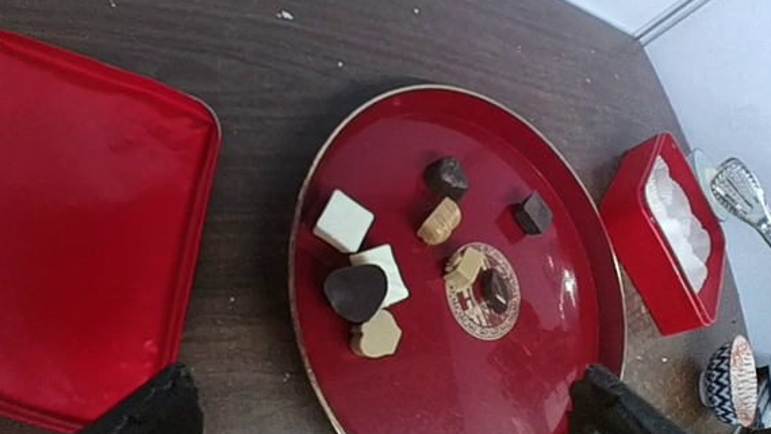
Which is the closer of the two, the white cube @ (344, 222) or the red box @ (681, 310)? white cube
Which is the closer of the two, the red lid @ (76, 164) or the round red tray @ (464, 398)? red lid
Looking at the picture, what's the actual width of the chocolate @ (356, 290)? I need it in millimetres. 33
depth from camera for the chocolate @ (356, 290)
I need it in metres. 0.234
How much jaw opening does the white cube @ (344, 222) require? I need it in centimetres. 2.7
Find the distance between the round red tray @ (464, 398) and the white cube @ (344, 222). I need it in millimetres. 138
